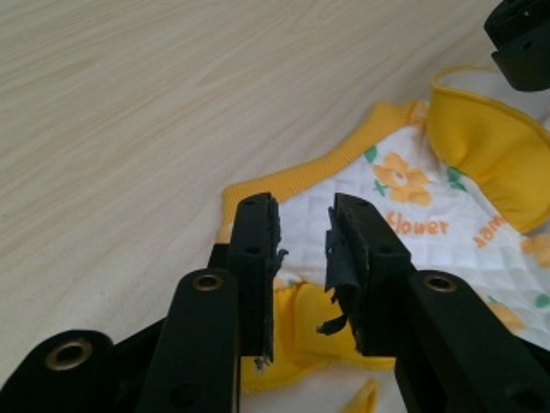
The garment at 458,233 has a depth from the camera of 164 mm.
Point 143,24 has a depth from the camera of 237 mm.
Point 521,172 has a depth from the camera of 164 mm.
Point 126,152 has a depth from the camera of 192 mm.
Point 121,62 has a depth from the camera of 221 mm.
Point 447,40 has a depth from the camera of 249 mm.
